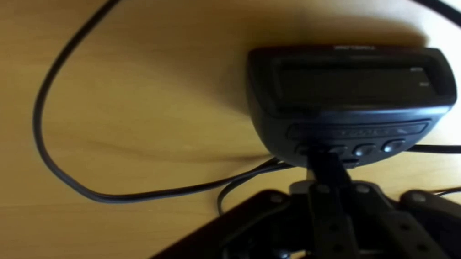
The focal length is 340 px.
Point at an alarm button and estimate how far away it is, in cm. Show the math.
Location: (393, 145)
Endpoints: (381, 148), (404, 142)
Span in the image = sqrt((404 - 381)**2 + (148 - 142)**2) = 24 px
Actual span ~ 1.2 cm
Depth = focal length * actual span / span in the image = 340 * 1.2 / 24 = 17.0 cm
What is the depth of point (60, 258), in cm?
29.2
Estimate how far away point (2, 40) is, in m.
0.139
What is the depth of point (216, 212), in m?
0.271
